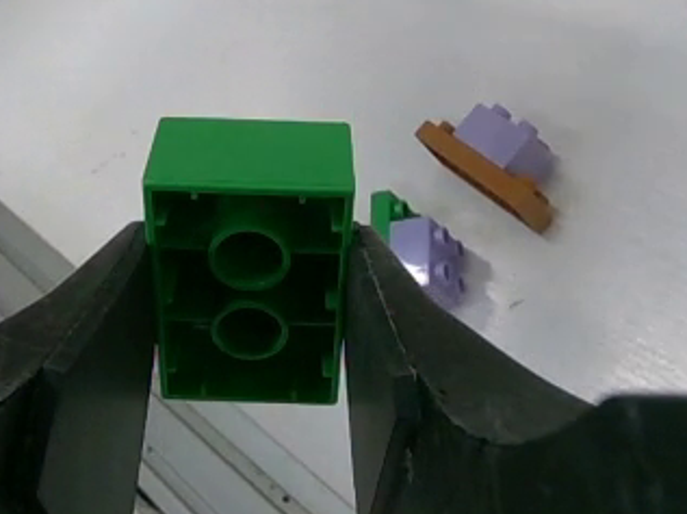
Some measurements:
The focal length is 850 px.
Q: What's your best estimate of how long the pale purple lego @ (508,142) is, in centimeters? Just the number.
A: 4.2
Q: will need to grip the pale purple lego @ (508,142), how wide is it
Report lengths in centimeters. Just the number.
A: 2.3
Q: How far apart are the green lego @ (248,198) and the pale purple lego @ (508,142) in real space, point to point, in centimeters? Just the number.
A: 24.4
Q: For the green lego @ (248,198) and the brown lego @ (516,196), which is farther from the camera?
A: brown lego
